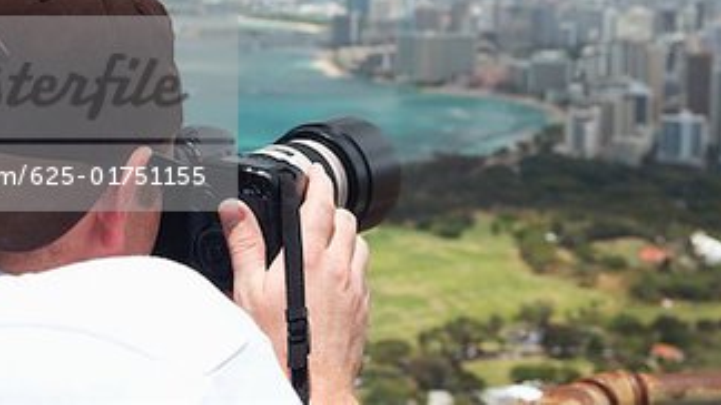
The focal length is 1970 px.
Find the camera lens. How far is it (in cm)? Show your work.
Location: (348, 163)
Edge pixels: (294, 127), (397, 199)
Size in the image = √((397 - 294)² + (199 - 127)²) = 126 px
Actual size ≈ 7.9 cm
Distance from the camera = focal length × actual size / size in the image = 1970 × 7.9 / 126 = 123.5 cm
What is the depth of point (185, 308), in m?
0.941
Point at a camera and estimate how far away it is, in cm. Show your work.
Location: (272, 183)
Edge pixels: (161, 223), (392, 147)
Size in the image = √((392 - 161)² + (223 - 147)²) = 243 px
Actual size ≈ 14.2 cm
Distance from the camera = focal length × actual size / size in the image = 1970 × 14.2 / 243 = 115.1 cm
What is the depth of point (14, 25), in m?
0.979
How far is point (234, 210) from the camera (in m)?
1.087
